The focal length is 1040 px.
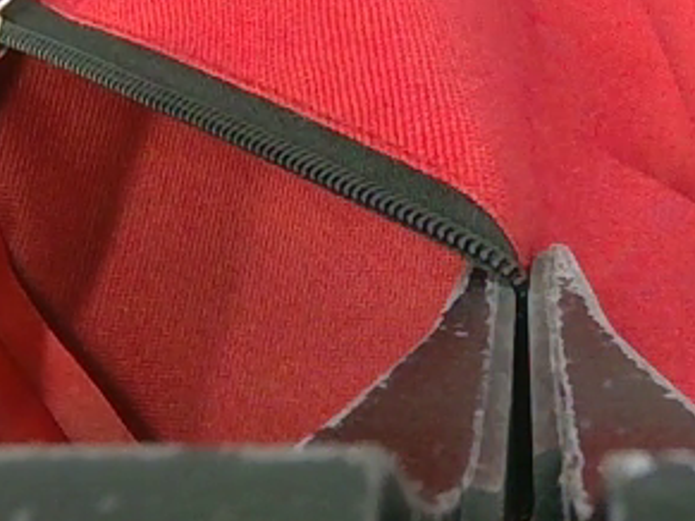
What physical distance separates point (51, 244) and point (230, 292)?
40mm

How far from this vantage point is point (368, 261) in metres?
0.23

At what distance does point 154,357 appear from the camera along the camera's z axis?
9.69 inches

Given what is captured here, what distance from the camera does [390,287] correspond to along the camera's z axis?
0.768 feet

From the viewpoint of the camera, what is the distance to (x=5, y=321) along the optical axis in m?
0.24

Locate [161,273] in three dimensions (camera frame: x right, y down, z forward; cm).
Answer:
(-4.0, 0.2, 24.3)

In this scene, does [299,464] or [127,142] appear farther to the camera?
[127,142]

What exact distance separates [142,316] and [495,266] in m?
0.13

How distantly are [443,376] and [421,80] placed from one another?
76 millimetres

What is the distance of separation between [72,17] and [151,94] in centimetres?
2.7

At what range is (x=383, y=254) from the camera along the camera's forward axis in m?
0.23

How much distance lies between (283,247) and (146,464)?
20.2 cm

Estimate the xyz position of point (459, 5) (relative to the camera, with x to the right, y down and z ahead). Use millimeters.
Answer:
(20, -44, 177)

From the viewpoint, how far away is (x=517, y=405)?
0.10 metres

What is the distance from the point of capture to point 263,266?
0.788ft

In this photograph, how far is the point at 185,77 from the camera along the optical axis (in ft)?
0.55

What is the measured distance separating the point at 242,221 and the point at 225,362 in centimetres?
3.2

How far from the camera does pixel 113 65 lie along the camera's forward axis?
0.17 meters

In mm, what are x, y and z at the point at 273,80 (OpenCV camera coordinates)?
(-11, -29, 166)
